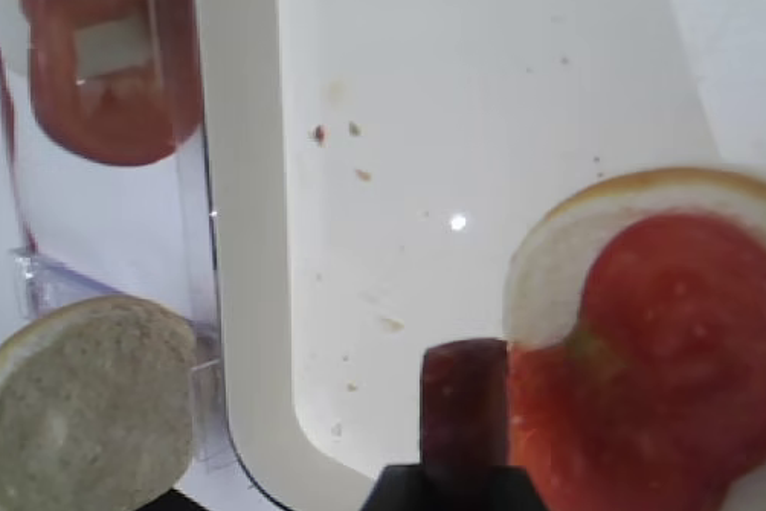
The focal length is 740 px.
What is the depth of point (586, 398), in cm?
18.0
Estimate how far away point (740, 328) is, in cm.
15.1
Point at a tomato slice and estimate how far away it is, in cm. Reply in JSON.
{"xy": [688, 372], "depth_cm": 16.1}
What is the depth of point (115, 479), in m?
0.285
